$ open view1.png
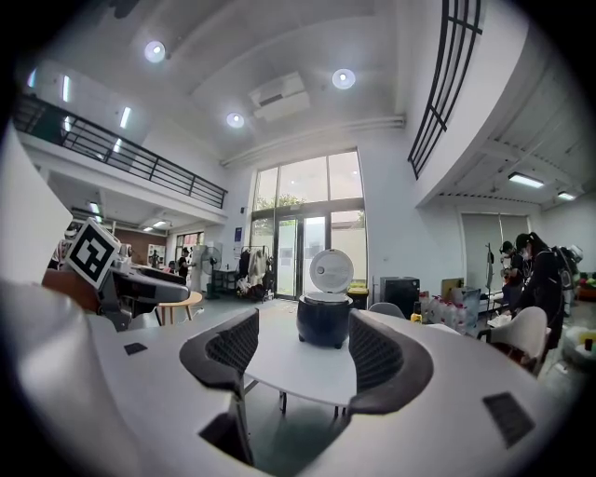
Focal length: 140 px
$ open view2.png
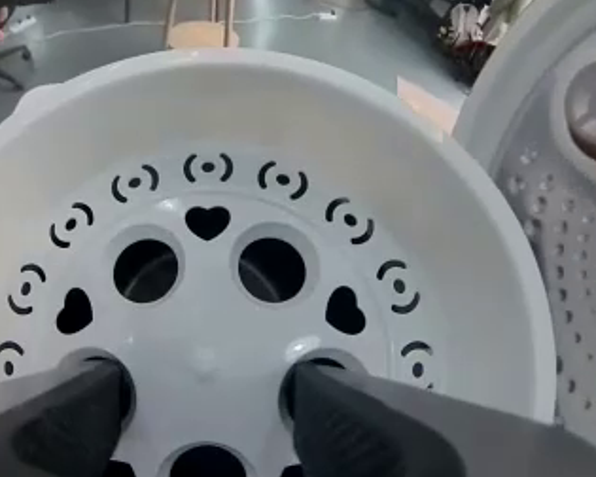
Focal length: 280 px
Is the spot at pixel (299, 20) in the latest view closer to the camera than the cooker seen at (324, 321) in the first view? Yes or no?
No.
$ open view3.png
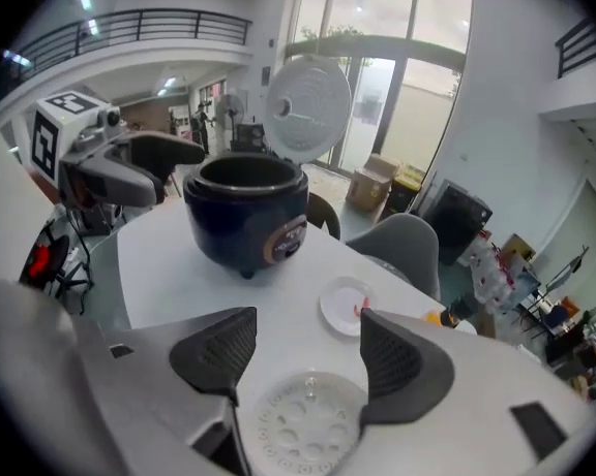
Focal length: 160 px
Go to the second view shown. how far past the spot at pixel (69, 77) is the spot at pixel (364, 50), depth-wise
1.34 meters.
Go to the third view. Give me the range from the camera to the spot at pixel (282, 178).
0.39 meters.
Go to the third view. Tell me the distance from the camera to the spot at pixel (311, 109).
0.31 meters.
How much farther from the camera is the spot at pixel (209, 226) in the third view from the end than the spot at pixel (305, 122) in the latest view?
5.61 meters.
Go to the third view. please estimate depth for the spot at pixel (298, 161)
0.38 meters.
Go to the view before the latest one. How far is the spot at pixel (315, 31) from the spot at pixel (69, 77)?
2.30 meters.
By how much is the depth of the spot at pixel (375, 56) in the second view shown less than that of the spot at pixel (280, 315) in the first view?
0.41 meters.
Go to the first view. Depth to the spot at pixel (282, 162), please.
5.25 meters.
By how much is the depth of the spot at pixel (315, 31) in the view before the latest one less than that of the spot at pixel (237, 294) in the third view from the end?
1.97 meters.
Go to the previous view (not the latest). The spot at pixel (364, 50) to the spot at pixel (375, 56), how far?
0.12 meters.
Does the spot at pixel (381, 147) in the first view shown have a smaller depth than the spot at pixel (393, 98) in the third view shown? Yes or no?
No.
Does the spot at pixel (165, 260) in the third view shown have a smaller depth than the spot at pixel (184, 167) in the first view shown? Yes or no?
Yes.
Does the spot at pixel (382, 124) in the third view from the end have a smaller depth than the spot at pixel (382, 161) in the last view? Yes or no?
No.
